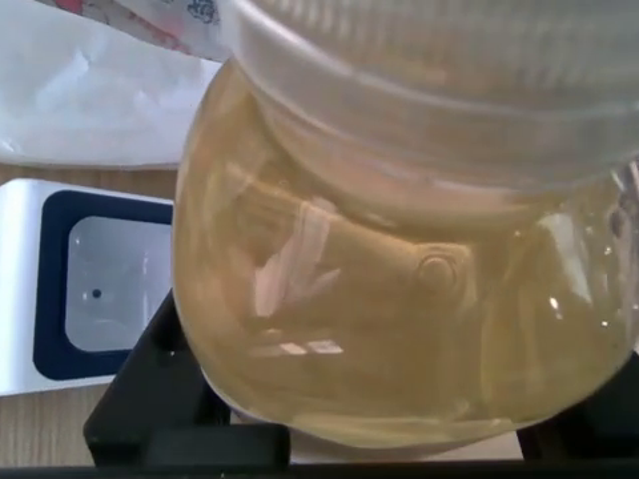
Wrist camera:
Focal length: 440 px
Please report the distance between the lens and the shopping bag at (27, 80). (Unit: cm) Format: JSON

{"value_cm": 17.6}

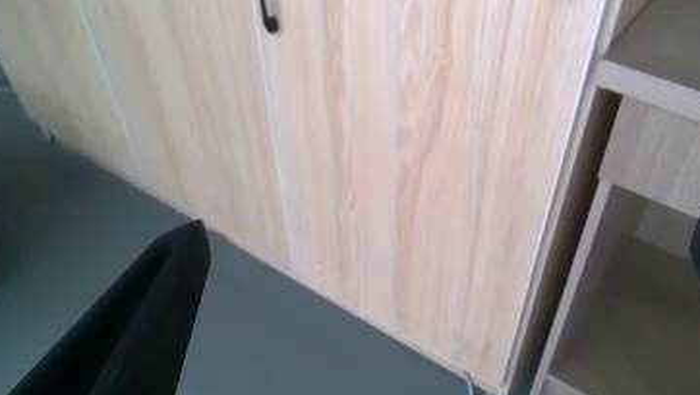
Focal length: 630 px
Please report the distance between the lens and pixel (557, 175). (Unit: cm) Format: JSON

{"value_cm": 67.8}

